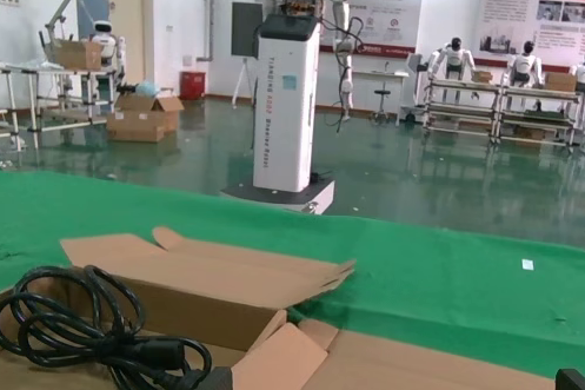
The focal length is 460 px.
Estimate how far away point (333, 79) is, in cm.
637.5
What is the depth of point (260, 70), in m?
2.491
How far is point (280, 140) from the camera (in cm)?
257.7
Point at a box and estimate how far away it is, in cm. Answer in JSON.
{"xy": [78, 55], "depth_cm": 456.2}
